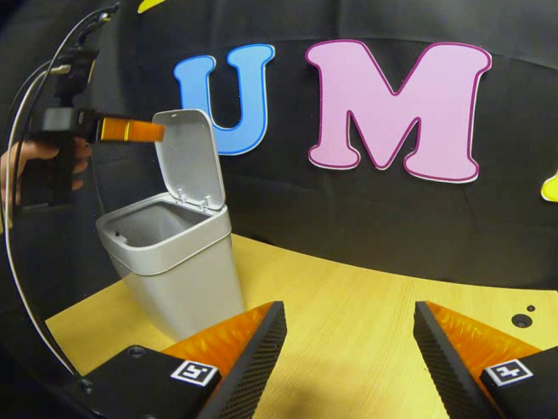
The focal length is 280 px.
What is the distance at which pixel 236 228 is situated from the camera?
0.902m

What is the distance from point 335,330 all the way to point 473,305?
1.192 feet

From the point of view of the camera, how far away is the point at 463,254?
21.59 inches

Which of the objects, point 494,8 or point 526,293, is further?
point 526,293

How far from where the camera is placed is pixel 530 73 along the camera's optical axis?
0.275 meters

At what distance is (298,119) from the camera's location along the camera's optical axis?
592mm

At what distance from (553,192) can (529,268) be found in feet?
0.843

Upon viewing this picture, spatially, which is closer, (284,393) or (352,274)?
(284,393)

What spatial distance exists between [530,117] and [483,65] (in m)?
0.151

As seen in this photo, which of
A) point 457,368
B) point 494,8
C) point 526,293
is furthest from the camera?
point 526,293

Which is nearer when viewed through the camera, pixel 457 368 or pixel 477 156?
pixel 457 368

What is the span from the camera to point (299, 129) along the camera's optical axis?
0.605 metres

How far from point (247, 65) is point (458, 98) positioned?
482 mm

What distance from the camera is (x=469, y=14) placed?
284mm

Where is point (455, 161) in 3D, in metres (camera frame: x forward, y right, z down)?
(0.450, 0.350, -0.107)

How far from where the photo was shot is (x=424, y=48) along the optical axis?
1.219 ft

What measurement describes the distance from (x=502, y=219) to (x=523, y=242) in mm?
106

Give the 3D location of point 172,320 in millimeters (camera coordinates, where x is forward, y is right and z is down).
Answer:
(437, -207, 229)

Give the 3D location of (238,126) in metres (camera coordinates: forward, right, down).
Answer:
(0.668, -0.113, -0.239)

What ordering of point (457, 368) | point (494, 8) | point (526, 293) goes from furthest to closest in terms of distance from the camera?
point (526, 293), point (494, 8), point (457, 368)

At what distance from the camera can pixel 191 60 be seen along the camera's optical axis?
0.630 metres

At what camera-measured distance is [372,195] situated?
592mm

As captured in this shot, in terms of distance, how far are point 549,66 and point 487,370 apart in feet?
1.958
